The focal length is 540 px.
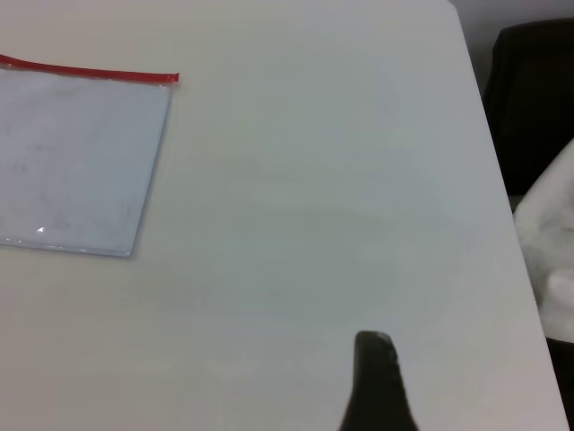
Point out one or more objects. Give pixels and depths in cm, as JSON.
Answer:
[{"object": "dark chair", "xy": [534, 100], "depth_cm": 96.1}, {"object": "bag", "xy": [76, 157], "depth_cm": 57.1}]

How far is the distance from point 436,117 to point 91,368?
454mm

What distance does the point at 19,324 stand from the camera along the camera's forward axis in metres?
0.48

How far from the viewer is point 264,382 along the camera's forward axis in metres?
0.47

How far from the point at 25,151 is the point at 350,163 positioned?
0.34 m

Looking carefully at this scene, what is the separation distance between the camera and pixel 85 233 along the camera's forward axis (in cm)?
52.6

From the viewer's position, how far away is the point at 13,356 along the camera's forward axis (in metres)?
0.46

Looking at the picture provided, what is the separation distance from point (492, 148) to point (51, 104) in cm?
49.4

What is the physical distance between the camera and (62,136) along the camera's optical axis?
1.916ft

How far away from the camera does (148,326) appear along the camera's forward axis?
1.587 feet

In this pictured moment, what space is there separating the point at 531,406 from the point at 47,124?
0.55 m

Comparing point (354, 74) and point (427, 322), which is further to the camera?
point (354, 74)

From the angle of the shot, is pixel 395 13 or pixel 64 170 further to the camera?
pixel 395 13

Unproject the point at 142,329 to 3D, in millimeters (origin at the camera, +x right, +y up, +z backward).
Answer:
(-123, -97, -481)

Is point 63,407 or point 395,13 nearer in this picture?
point 63,407

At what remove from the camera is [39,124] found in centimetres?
59.0

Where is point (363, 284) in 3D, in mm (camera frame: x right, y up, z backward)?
(78, -61, -520)

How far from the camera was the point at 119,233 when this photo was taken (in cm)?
52.9
